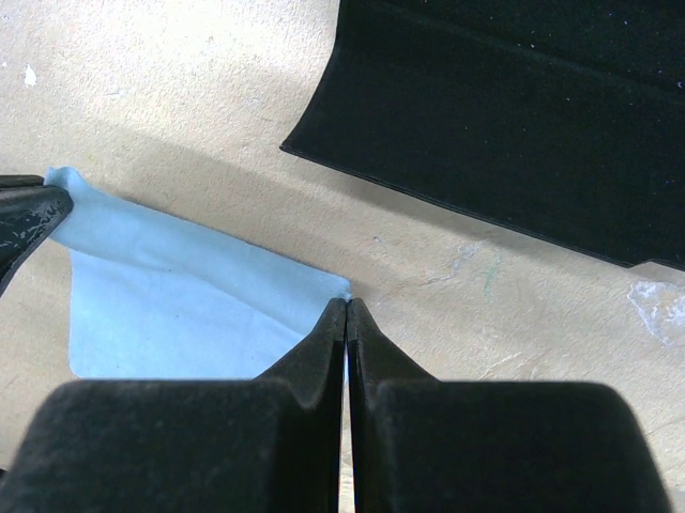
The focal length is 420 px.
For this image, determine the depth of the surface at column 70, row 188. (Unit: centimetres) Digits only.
15.5
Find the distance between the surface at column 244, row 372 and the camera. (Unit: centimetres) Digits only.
19.9
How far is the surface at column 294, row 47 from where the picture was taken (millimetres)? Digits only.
150
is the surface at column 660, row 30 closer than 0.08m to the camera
No
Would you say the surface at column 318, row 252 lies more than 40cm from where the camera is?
No
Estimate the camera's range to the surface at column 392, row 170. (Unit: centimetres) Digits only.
12.3
